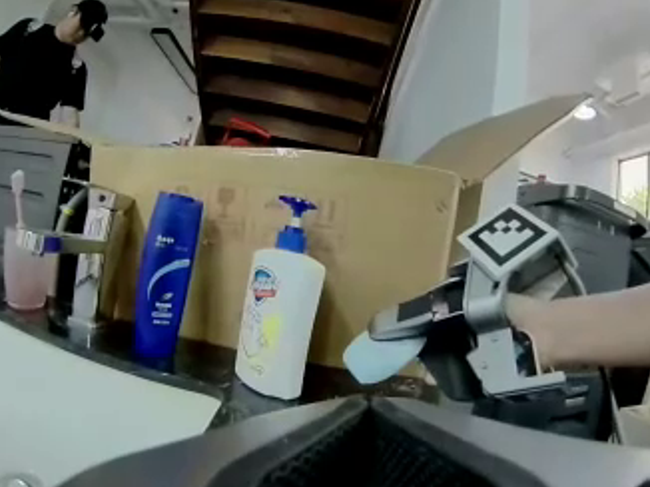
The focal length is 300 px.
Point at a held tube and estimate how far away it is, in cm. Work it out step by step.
Pixel: (379, 354)
Edge pixels: (343, 355), (411, 363)
Size in the image = √((411 - 343)² + (363 - 355)²) = 68 px
Real size ≈ 6.9 cm
Depth = focal length · real size / size in the image = 300 · 6.9 / 68 = 30.4 cm
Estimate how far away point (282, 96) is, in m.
2.001
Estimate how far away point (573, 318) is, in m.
0.218
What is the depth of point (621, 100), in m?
2.605
